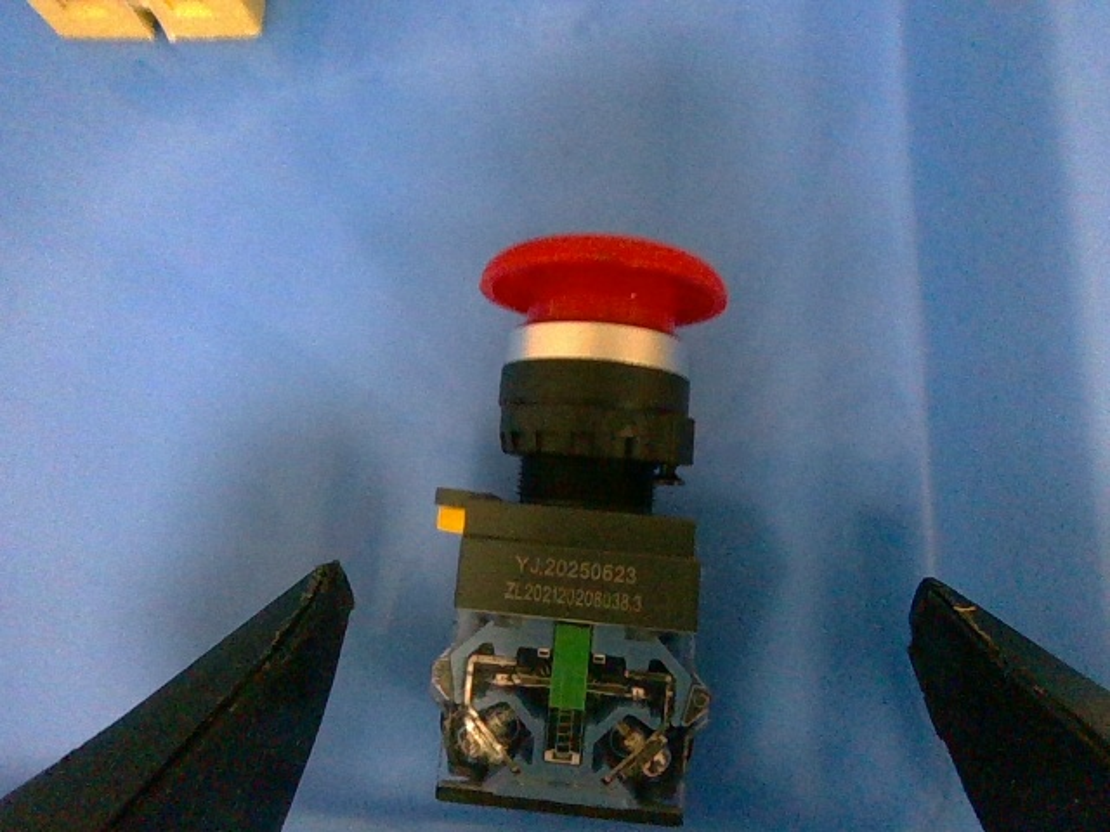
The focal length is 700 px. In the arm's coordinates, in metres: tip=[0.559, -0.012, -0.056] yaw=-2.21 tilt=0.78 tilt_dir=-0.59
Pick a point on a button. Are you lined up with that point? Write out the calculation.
Button: pixel (576, 522)
Spot straight below the gripper: (615, 571)
Offset right in the picture ≈ -0.006 m
Offset up in the picture ≈ 0.005 m
Picture right, in the arm's axes = (cos(yaw), sin(yaw)) = (cos(-2.21), sin(-2.21)) = (-0.597, -0.803)
Picture up, in the arm's axes = (-sin(yaw), cos(yaw)) = (0.803, -0.597)
Move = offset right * picture right + offset up * picture up = -0.006 * (-0.597, -0.803) + 0.005 * (0.803, -0.597) = (0.008, 0.002) m
New position = tip + move = (0.559, -0.012) + (0.008, 0.002) = (0.567, -0.010) m
Length of the move = sqrt(0.008^2 + 0.002^2) = 0.008 m
Lined up (within 0.02 m)? 0.008 < 0.02, so yes
